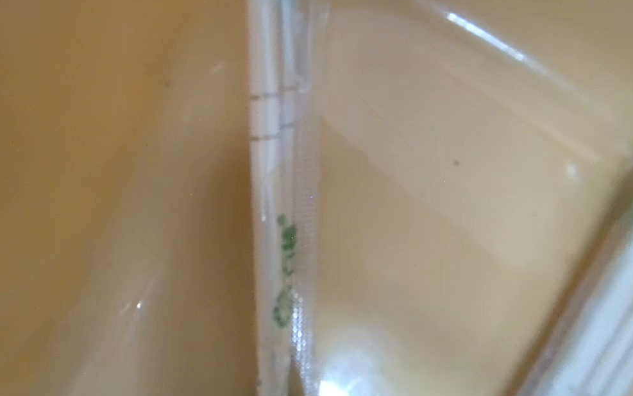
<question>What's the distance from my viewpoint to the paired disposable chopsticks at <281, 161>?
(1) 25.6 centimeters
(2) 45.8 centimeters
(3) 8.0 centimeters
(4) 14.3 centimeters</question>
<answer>(3) 8.0 centimeters</answer>
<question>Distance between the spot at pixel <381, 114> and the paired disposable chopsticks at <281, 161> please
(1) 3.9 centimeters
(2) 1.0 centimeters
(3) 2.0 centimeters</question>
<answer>(3) 2.0 centimeters</answer>
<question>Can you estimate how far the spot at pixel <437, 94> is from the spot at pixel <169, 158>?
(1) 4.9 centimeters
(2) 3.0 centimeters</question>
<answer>(1) 4.9 centimeters</answer>
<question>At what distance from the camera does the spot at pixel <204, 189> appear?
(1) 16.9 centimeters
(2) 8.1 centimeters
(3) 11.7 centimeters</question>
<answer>(2) 8.1 centimeters</answer>
